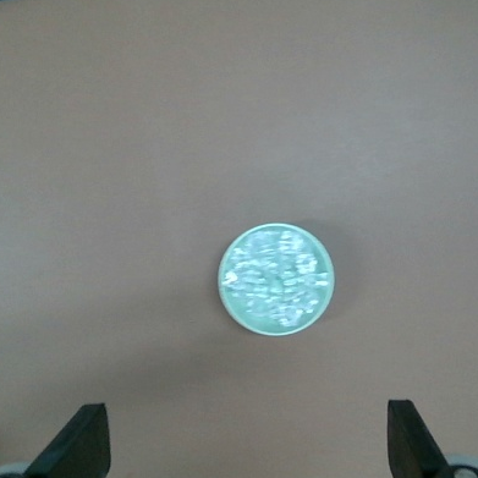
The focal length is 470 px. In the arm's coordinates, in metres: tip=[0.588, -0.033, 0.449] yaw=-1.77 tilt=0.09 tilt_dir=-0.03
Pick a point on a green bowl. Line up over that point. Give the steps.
Green bowl: at (275, 273)
Spot straight below the gripper: (273, 276)
Offset right in the picture ≈ 0.002 m
Offset up in the picture ≈ 0.005 m
Picture right, in the arm's axes = (cos(yaw), sin(yaw)) = (cos(-1.77), sin(-1.77)) = (-0.198, -0.980)
Picture up, in the arm's axes = (-sin(yaw), cos(yaw)) = (0.980, -0.198)
Move = offset right × picture right + offset up × picture up = 0.002 × (-0.198, -0.980) + 0.005 × (0.980, -0.198) = (0.005, -0.003) m
Goal = tip + move = (0.588, -0.033) + (0.005, -0.003) = (0.593, -0.036) m
Distance to move = √(0.005² + (-0.003)²) = 0.006 m
Lined up before the move (within 0.02 m)? 0.006 < 0.02, so yes
